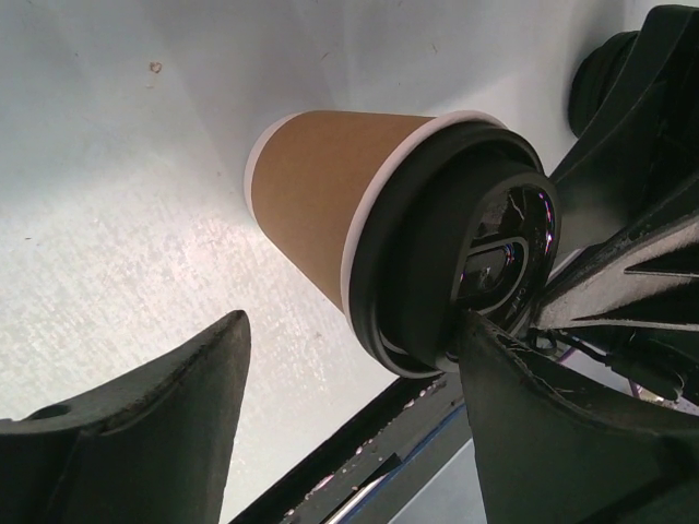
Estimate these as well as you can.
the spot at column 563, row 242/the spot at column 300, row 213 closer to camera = The spot at column 300, row 213
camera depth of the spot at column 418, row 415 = 38.1 cm
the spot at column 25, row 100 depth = 14.8 cm
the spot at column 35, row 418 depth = 7.4 cm
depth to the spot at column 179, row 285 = 20.6 cm
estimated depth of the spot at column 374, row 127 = 15.3 cm
